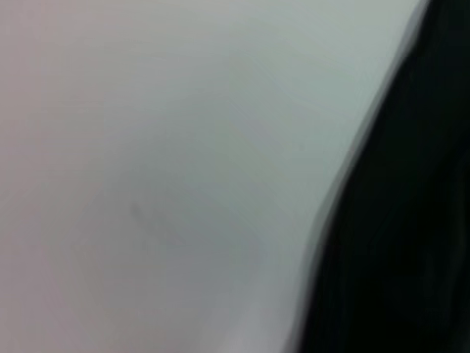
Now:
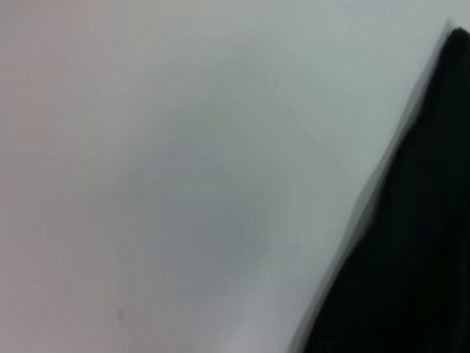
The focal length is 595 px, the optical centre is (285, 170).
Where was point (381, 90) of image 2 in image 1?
[380, 13]
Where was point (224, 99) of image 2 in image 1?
[229, 2]
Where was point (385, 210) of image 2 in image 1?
[383, 134]
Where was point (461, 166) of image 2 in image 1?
[455, 97]
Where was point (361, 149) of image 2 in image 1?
[361, 71]
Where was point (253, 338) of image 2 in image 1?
[258, 248]
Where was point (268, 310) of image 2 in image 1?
[273, 222]
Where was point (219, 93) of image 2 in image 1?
out of view
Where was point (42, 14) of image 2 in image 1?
out of view
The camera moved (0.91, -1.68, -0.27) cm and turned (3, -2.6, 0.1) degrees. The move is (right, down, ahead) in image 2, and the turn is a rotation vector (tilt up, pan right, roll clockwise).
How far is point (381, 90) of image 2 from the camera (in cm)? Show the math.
In image 1: (380, 13)
Lens distortion: small
With the camera's turn undone = (380, 13) rotated by (-3, 2.6, -0.1) degrees = (406, 45)
Parallax in y = 45 - 90 = -45 px
Pixels from centre = 45 - 170 = -125 px
Depth = (focal length * move down - pixels from centre * move ahead) / parallax = (595 * (-1.68) - (-125) * (-0.27)) / (-45) = (-999.6 - 33.75) / (-45) = -1033.35 / (-45) = 23.0 cm
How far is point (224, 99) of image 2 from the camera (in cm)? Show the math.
In image 1: (229, 2)
Lens distortion: small
With the camera's turn undone = (229, 2) rotated by (-3, 2.6, -0.1) degrees = (256, 36)
Parallax in y = 36 - 99 = -63 px
Pixels from centre = 36 - 170 = -134 px
Depth = (focal length * move down - pixels from centre * move ahead) / parallax = (595 * (-1.68) - (-134) * (-0.27)) / (-63) = (-999.6 - 36.18) / (-63) = -1035.78 / (-63) = 16.4 cm
